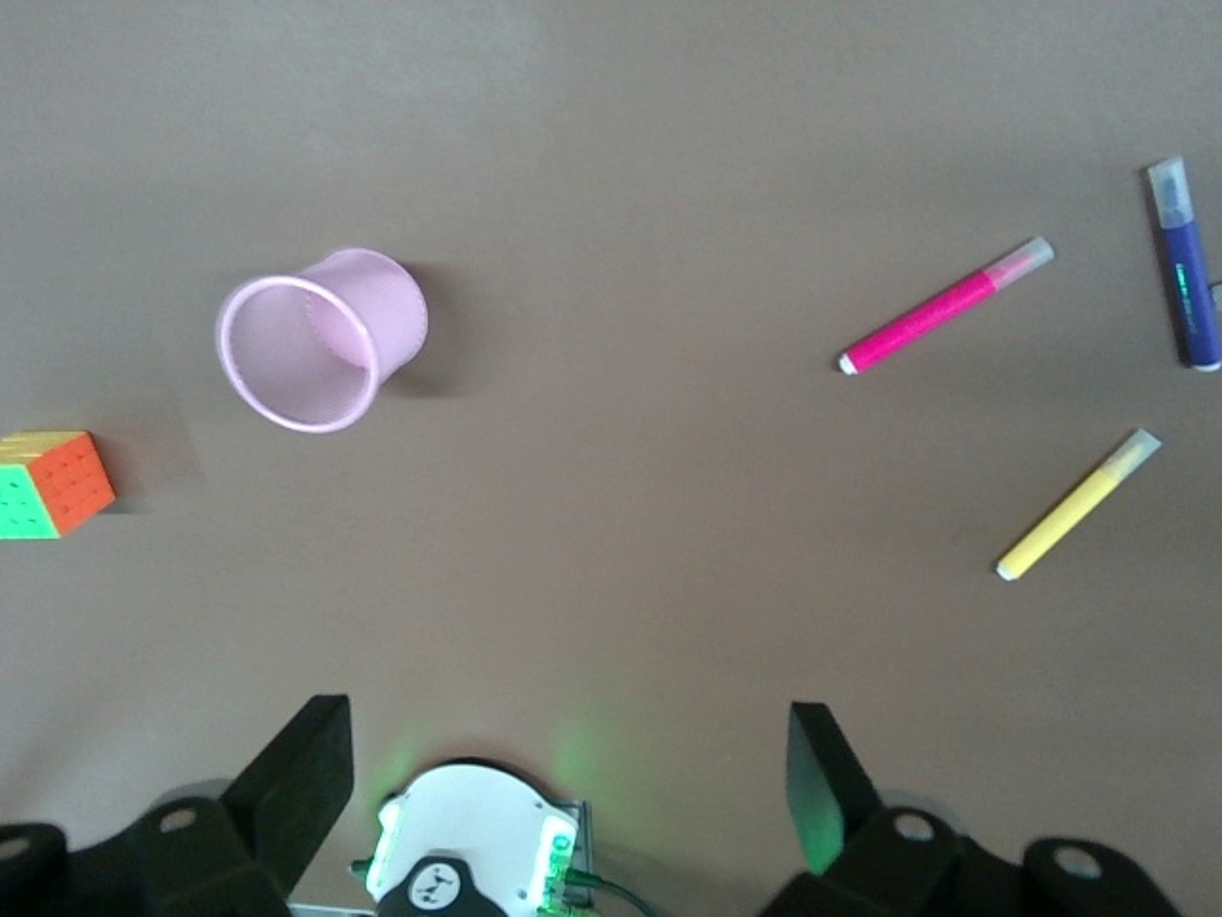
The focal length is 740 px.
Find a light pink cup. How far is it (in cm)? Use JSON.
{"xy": [312, 339], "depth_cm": 48.8}
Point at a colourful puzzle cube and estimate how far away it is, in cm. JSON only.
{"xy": [52, 476], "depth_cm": 52.1}
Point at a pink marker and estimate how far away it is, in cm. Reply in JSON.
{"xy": [1033, 256], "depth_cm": 43.1}
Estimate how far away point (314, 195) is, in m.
0.46
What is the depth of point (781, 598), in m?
0.56
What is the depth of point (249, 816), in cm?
11.4
